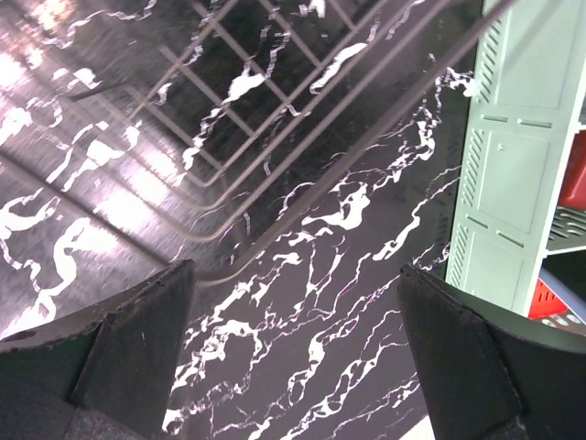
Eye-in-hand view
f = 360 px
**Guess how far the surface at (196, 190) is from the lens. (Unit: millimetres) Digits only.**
259

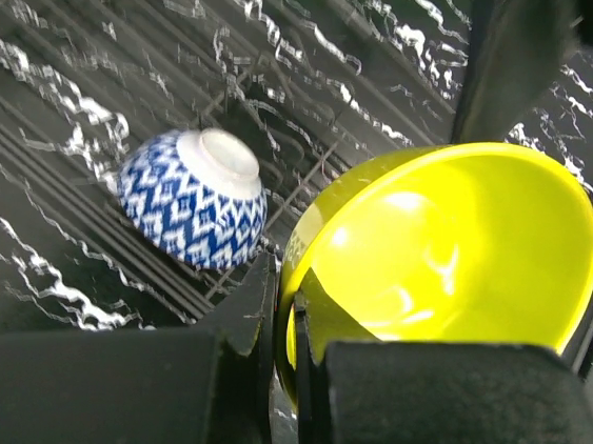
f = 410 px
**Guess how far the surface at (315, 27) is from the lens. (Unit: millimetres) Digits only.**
445

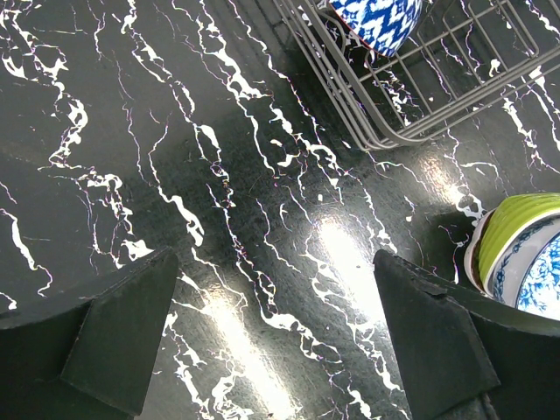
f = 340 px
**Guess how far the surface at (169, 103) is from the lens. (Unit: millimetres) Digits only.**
327

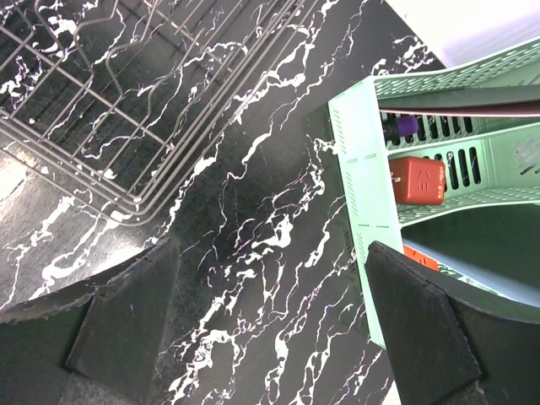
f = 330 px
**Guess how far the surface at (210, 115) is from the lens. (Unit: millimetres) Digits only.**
378

